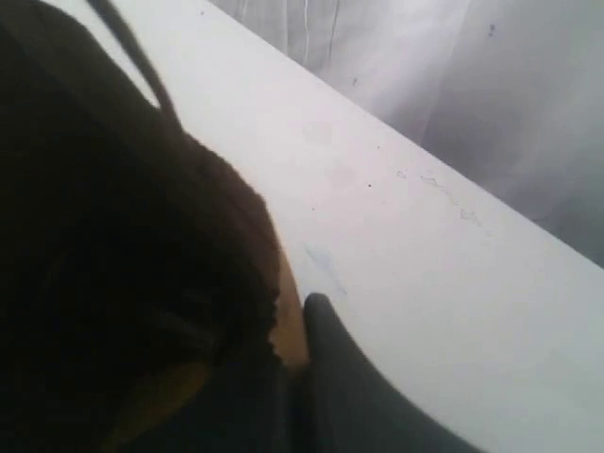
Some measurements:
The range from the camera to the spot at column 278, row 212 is 425 millimeters.
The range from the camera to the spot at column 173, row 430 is 60 millimeters.
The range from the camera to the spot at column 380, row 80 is 543 millimeters.
